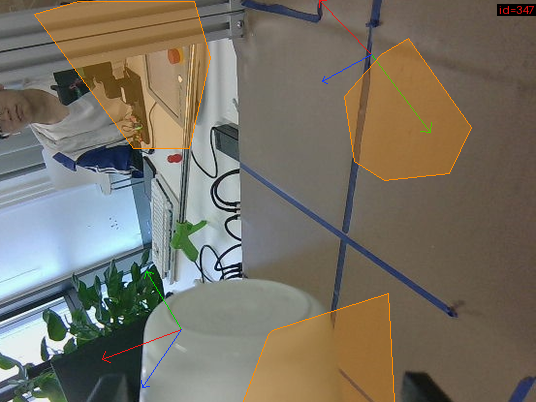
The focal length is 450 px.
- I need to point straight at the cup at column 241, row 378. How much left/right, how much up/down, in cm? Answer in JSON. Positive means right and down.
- {"right_cm": -0.8, "down_cm": -2.4}
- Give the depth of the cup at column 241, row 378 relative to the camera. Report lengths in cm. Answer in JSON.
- {"value_cm": 11.3}
